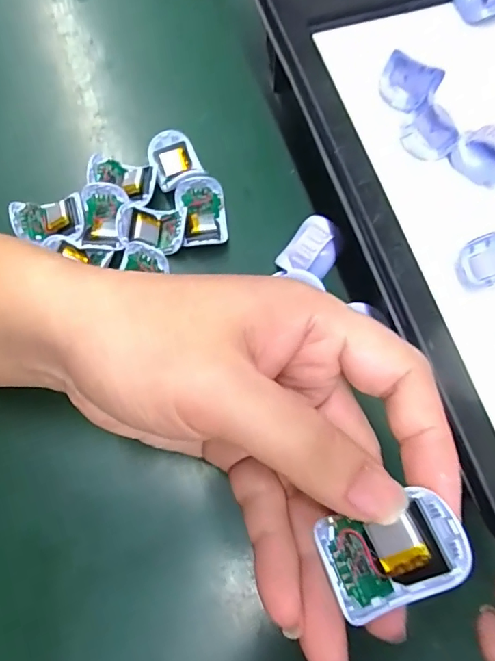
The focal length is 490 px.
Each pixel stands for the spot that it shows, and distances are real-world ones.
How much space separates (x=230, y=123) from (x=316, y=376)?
0.229m

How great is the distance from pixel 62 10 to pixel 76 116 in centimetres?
10.0

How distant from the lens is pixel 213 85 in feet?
1.100

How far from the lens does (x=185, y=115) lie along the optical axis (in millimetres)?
334

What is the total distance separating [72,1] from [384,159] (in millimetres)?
267

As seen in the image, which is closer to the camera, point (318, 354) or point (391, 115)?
point (318, 354)

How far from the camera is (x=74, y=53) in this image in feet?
1.139

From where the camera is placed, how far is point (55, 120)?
1.085 feet

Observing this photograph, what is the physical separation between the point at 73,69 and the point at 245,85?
12.4cm

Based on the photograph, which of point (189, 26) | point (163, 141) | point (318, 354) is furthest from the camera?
point (189, 26)

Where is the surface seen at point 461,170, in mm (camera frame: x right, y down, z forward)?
(138, -103, 317)

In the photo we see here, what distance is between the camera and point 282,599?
0.145 m

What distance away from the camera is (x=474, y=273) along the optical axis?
0.940 ft

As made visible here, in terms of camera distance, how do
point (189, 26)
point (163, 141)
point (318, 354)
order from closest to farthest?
point (318, 354), point (163, 141), point (189, 26)

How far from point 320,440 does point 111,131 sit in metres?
0.276

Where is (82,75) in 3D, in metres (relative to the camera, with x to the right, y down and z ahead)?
(-0.117, -0.181, 0.340)

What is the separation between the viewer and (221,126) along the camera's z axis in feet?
1.092

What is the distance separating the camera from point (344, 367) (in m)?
0.169

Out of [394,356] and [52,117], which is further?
[52,117]

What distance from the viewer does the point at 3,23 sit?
366 millimetres

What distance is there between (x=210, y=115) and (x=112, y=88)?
0.241ft

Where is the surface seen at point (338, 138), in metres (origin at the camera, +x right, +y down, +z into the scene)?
(0.045, -0.096, 0.244)

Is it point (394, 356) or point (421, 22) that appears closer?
point (394, 356)
